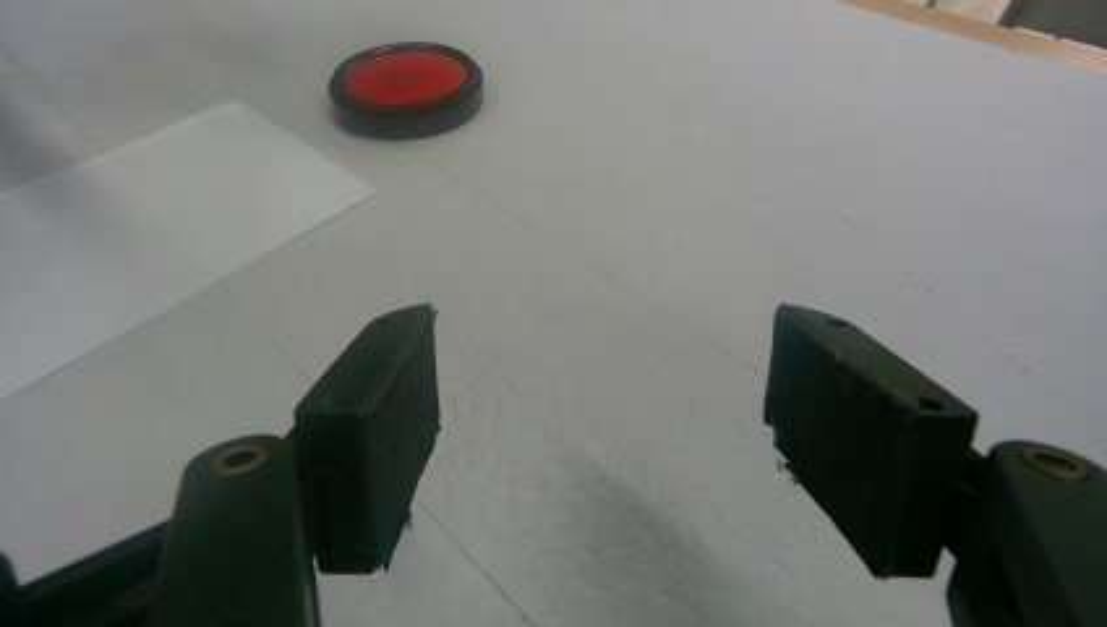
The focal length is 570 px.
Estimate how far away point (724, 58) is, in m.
0.300
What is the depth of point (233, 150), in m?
0.238
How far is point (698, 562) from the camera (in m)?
0.128
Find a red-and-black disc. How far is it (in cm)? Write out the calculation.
Pixel: (405, 84)
Opposite edges: (330, 90), (481, 90)
Apparent span = 481 - 330 = 151 px
True span: about 6.6 cm
Distance = focal length * true span / apparent span = 570 * 6.6 / 151 = 24.9 cm
